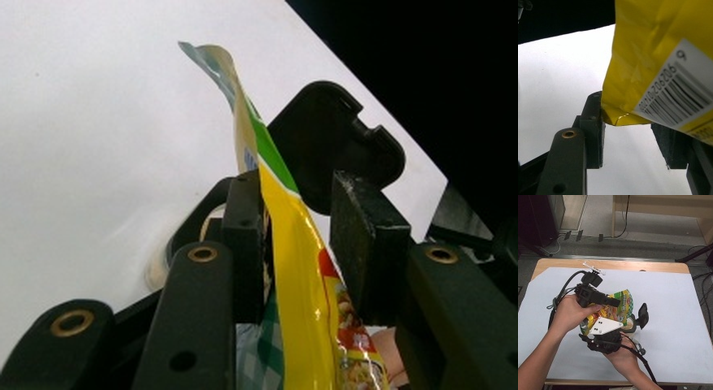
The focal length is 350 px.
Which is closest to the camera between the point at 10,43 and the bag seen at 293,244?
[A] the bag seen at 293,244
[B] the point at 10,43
A

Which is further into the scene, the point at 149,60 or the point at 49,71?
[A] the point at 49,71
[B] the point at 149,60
B

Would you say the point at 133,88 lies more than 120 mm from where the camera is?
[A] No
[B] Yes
B

